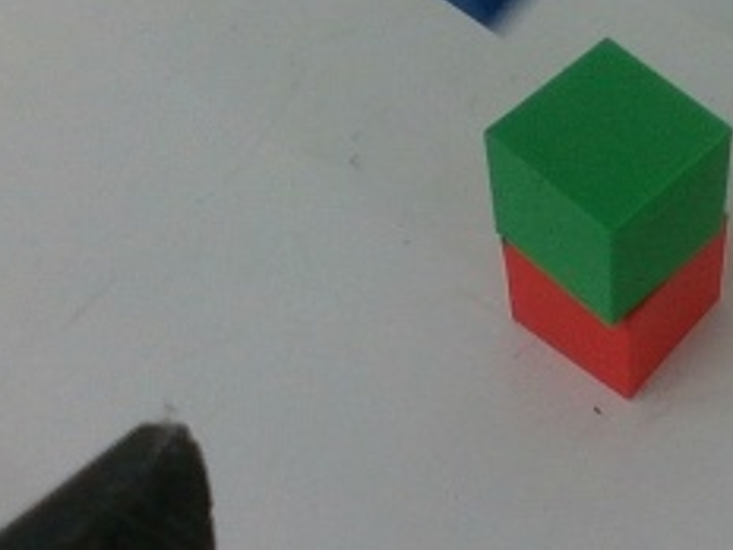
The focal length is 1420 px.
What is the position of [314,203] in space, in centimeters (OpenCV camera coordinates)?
(-1.8, -2.5, 50.7)

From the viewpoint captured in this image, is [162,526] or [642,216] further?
[642,216]

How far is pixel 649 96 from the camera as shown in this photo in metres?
0.390

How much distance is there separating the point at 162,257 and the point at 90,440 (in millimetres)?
68

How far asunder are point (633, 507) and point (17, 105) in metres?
0.273

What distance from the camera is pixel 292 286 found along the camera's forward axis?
0.490m

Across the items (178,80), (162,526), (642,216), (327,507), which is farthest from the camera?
(178,80)

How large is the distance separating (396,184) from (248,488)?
0.120m

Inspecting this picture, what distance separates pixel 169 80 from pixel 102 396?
131mm

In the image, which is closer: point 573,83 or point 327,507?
point 573,83

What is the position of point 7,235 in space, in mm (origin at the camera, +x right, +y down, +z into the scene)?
(-123, -14, 516)

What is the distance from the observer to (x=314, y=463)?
1.491ft

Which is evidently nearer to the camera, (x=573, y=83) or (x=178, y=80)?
(x=573, y=83)

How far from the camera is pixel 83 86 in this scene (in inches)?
21.61

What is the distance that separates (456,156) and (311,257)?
0.065 m

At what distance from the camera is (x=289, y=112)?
1.742ft

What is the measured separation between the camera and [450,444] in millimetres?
452

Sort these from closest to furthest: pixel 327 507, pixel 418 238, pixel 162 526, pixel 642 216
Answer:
pixel 162 526 < pixel 642 216 < pixel 327 507 < pixel 418 238

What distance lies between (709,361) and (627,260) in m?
0.085

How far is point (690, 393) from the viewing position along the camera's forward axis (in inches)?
17.73

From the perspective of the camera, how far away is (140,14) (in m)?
0.566

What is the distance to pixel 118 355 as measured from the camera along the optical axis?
48.5 centimetres

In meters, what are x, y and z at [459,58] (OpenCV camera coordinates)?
(0.035, -0.082, 0.538)
